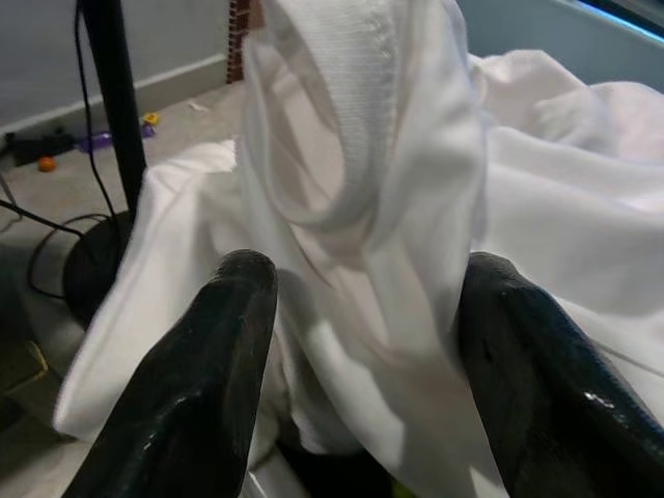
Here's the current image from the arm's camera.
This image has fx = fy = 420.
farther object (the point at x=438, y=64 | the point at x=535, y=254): The point at x=535, y=254
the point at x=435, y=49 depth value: 83 mm
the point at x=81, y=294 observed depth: 799 mm
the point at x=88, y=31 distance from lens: 473 mm
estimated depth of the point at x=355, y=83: 80 mm
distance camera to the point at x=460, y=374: 85 mm
